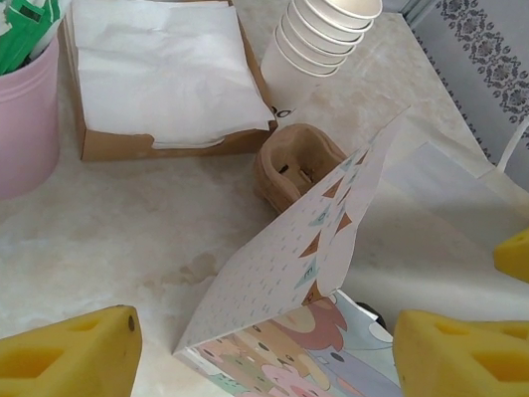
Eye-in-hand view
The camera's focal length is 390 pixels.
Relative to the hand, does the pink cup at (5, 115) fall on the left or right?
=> left
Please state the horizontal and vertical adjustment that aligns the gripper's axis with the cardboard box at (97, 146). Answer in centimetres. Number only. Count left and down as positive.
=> (+16.2, +5.9)
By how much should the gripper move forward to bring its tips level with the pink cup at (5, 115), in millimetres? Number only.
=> 182
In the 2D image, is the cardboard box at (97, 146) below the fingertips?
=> no
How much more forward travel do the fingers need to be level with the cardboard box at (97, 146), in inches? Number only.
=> 11.0
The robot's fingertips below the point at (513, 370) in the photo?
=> no
